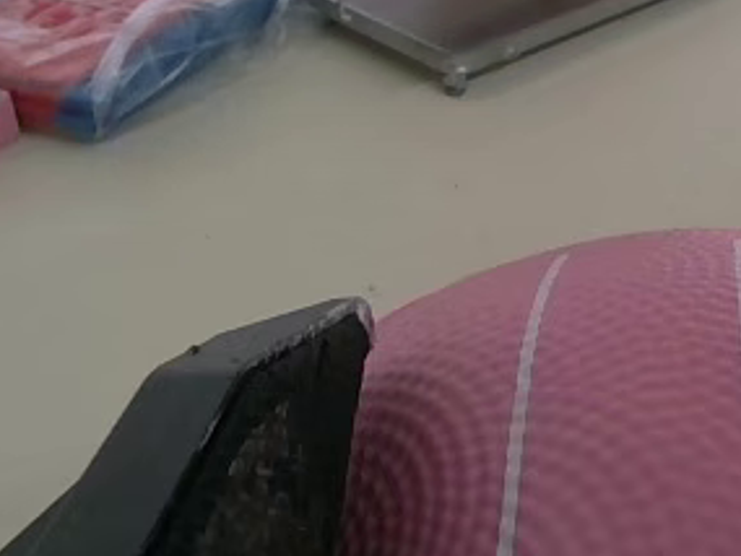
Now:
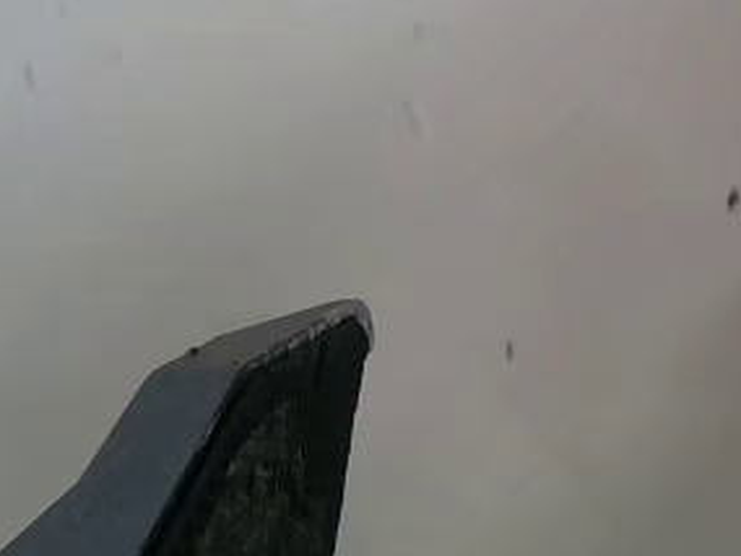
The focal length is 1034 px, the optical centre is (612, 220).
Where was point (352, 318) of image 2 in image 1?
on the gripper
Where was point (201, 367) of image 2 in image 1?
on the gripper
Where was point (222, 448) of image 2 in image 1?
on the gripper
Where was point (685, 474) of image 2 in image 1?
out of view
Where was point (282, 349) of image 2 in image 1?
on the gripper
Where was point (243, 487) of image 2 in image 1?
on the gripper
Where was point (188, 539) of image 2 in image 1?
on the gripper
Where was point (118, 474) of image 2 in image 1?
on the gripper
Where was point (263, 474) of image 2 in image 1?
on the gripper
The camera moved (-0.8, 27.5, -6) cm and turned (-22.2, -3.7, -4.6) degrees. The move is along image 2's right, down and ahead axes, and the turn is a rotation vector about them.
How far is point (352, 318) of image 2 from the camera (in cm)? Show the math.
Same point in image 1: it moves with the camera, so can't triangulate
Estimated depth ≈ 9.7 cm
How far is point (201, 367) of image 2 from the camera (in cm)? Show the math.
Same point in image 1: it moves with the camera, so can't triangulate
Estimated depth ≈ 7.5 cm
